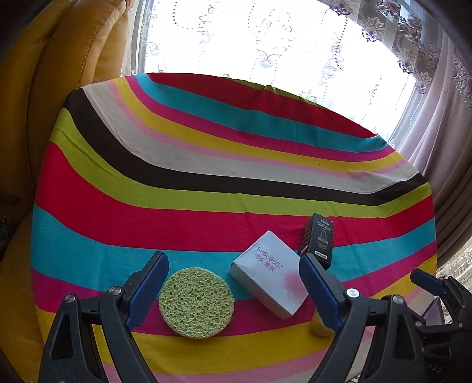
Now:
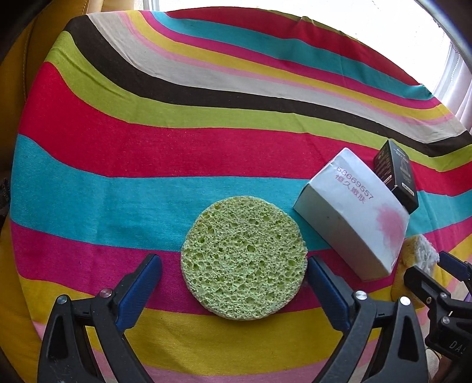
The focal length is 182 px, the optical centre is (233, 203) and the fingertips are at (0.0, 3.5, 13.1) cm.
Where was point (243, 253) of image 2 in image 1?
[194, 301]
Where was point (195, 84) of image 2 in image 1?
[165, 164]
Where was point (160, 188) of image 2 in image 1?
[141, 256]
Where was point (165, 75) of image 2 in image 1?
[143, 154]
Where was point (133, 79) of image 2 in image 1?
[120, 158]
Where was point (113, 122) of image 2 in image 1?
[105, 198]
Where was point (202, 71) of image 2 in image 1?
[171, 149]
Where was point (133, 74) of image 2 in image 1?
[120, 152]
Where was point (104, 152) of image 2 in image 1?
[100, 223]
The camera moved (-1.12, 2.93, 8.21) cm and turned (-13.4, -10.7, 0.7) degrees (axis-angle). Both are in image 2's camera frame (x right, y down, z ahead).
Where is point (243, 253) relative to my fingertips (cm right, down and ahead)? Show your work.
In image 1: (194, 301)
Lens distortion: too large to triangulate
Estimated depth ≈ 10.4 cm
Right of the camera = (x − centre x) × depth ÷ focal length = (243 − 233) × 10.4 ÷ 182 = 0.6 cm
Down from the camera = (y − centre y) × depth ÷ focal length = (253 − 203) × 10.4 ÷ 182 = 2.9 cm
From the fingertips = (right, down, depth) − fingertips = (0.6, 2.9, 10.4) − (0.0, 3.5, 13.1) = (0.6, -0.6, -2.7) cm
Would closing now pinch that exact spot? maybe
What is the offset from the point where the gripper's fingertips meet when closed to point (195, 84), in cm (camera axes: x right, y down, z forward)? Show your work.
In image 1: (165, 164)
Lens distortion: too large to triangulate
Estimated depth ≈ 21.5 cm
Right of the camera ≈ -5.4 cm
Down from the camera ≈ -17.1 cm
From the fingertips = (right, down, depth) − fingertips = (-5.4, -17.1, 21.5) − (0.0, 3.5, 13.1) = (-5.4, -20.6, 8.4) cm
Would closing now pinch that exact spot? no
